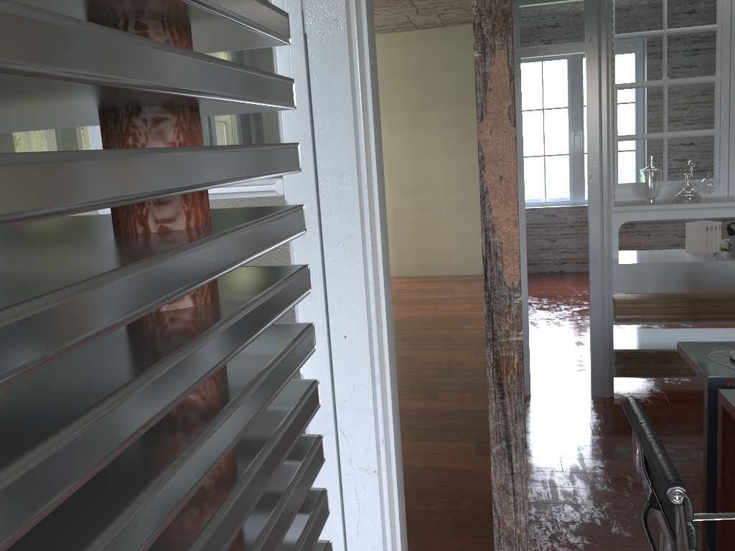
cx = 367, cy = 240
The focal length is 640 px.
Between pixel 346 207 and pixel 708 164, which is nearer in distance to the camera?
pixel 346 207

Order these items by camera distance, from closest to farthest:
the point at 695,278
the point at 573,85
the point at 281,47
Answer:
1. the point at 281,47
2. the point at 695,278
3. the point at 573,85

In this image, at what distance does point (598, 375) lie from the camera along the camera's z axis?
4023 mm

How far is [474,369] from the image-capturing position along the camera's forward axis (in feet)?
15.3

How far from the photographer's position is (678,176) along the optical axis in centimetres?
408

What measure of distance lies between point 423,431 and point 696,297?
1.85 metres

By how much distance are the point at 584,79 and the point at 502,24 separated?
689 cm

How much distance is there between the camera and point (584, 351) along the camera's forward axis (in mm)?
4890

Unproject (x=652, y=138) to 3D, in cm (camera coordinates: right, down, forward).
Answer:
(182, -65, 406)

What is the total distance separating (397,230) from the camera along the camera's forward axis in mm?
7986

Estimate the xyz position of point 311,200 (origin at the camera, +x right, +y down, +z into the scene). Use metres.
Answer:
(-0.13, -0.09, 1.49)

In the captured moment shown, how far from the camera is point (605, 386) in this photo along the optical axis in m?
4.01

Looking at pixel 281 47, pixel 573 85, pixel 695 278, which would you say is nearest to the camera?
pixel 281 47

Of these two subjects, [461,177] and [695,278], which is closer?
[695,278]

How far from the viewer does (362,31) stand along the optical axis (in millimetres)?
1428

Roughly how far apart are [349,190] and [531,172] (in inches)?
259

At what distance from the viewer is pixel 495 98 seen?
1.11m

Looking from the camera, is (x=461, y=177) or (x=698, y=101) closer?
(x=698, y=101)

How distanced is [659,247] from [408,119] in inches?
130

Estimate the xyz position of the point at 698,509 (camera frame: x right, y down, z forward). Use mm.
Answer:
(1455, 1185, 2798)

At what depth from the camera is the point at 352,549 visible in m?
1.60

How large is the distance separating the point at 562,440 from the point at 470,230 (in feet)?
14.7

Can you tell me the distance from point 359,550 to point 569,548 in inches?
54.6
